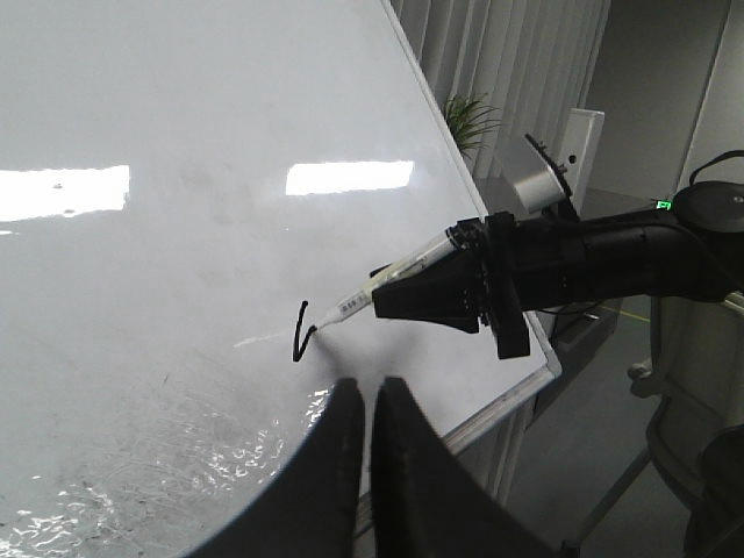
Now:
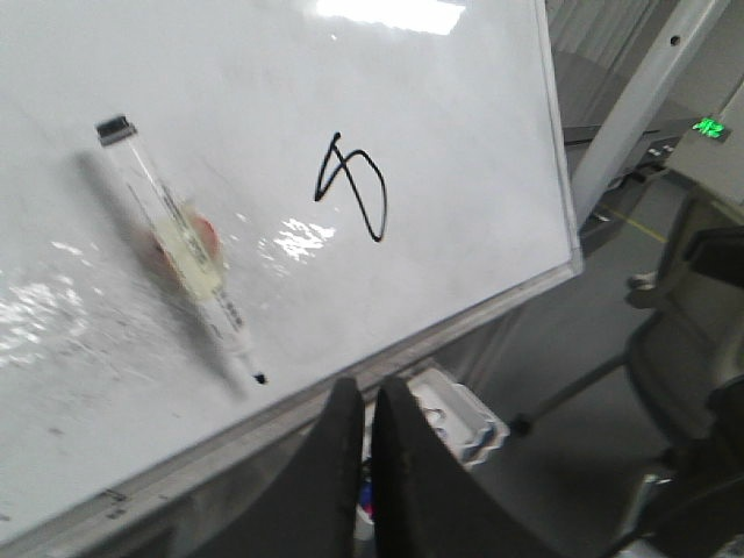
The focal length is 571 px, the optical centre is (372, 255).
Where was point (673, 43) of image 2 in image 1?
[572, 161]
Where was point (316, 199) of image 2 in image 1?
[296, 360]
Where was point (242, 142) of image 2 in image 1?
[224, 326]
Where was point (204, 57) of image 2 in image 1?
[184, 267]
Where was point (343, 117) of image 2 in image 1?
[307, 287]
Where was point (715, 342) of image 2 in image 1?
[724, 415]
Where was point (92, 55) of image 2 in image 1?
[97, 287]
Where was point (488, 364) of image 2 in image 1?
[504, 485]
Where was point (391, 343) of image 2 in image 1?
hidden
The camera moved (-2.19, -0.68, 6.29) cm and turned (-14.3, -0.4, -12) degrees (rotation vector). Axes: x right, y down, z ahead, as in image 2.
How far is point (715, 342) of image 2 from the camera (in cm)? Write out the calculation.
Same point in image 1: (724, 415)
Lens distortion: small
With the camera's turn undone = (724, 415) rotated by (14.3, 0.4, 12) degrees = (687, 336)
Parallax in x = 687 - 715 = -28 px
Pixels from centre = 687 - 372 = 315 px
Depth = (focal length · move right - pixels from centre · move ahead) / parallax = (571 · (-2.19) - 315 · 6.29) / (-28) = (-1250.49 - 1981.35) / (-28) = -3231.84 / (-28) = 115.4 cm
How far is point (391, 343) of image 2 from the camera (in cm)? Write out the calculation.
Same point in image 1: hidden, so can't triangulate
Depth ≈ 39.6 cm
